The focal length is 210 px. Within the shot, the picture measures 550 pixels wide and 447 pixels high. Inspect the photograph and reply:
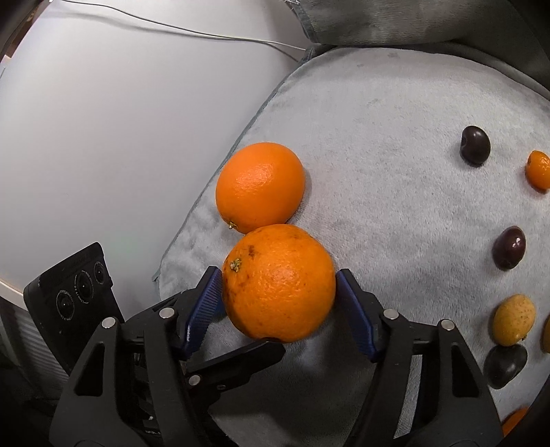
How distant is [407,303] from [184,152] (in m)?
0.28

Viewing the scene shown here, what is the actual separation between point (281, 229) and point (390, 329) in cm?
7.9

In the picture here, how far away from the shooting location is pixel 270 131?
0.23 m

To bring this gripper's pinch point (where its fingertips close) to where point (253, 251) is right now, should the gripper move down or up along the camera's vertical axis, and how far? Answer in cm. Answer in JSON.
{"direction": "up", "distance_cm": 1.8}

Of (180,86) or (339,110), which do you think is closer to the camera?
(339,110)

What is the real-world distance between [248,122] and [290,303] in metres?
0.26

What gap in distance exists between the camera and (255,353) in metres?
0.09

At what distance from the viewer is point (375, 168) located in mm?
140

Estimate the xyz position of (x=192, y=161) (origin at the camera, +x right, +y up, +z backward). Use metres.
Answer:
(-0.111, 0.074, -0.259)

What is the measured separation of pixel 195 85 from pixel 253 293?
247 mm

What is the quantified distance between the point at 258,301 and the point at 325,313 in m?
0.04

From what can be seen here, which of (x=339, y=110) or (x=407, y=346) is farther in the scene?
(x=339, y=110)

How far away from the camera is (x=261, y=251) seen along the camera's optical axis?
109 millimetres

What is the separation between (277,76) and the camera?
0.27 meters

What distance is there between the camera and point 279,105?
246 mm

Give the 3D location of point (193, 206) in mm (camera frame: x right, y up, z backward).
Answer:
(-114, 14, -275)

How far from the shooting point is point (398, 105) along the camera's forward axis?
14.3cm

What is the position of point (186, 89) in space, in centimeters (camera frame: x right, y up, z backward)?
(-11.0, 15.7, -20.9)

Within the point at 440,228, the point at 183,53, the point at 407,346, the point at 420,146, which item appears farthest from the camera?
the point at 183,53

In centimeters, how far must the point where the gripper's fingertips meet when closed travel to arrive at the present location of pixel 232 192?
6.2

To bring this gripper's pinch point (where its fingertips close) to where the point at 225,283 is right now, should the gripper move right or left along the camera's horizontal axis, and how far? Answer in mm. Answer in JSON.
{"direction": "left", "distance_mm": 30}

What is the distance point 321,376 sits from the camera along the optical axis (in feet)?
0.34

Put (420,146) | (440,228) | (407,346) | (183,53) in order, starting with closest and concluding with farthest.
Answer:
(407,346) < (440,228) < (420,146) < (183,53)

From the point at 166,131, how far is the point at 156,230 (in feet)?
0.45

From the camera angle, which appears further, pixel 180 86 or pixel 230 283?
pixel 180 86

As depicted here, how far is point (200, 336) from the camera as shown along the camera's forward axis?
0.245 ft

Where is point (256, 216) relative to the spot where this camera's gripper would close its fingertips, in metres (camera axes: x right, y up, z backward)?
(-0.014, 0.037, -0.010)
